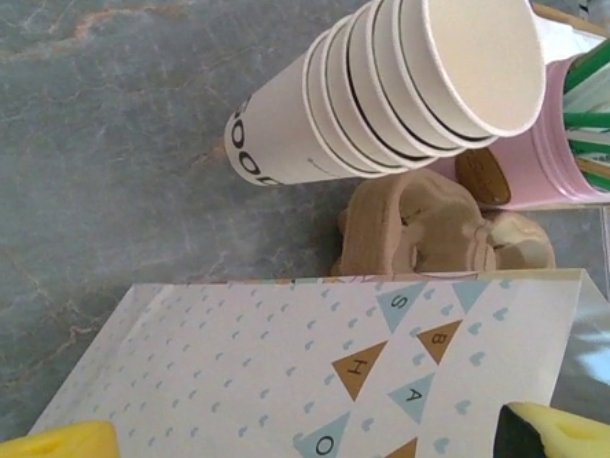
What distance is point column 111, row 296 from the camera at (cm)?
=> 32.0 cm.
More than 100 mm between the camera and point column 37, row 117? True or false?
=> true
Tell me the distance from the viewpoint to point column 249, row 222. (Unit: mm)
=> 384 mm or so.
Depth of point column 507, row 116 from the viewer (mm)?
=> 242 mm or so.
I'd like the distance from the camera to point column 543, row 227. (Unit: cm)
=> 62.2 cm, roughly.
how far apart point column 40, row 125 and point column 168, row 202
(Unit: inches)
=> Best guess: 3.4 in.
